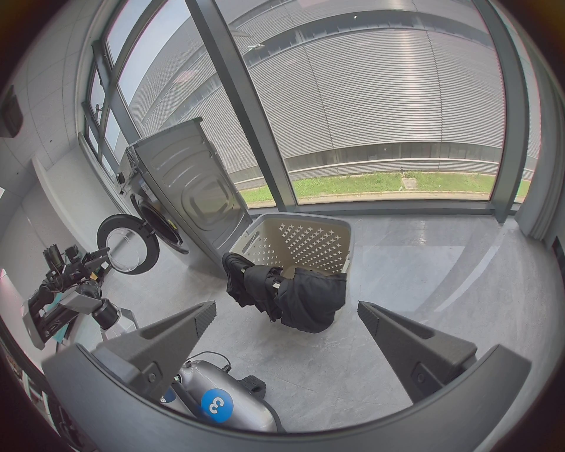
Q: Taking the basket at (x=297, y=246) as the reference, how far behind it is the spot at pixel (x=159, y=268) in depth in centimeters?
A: approx. 60.7 cm
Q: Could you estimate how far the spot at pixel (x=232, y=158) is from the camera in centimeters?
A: approx. 99.9 cm
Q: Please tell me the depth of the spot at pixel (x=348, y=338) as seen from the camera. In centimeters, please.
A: approx. 45.9 cm
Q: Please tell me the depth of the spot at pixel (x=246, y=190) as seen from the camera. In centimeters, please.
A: approx. 118.6 cm
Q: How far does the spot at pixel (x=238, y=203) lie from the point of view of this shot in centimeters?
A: approx. 86.4 cm
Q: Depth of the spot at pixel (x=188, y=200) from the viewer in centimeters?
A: approx. 59.2 cm
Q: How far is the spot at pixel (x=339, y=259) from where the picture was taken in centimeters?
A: approx. 55.9 cm
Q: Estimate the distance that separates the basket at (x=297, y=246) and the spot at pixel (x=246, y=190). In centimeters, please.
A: approx. 73.7 cm
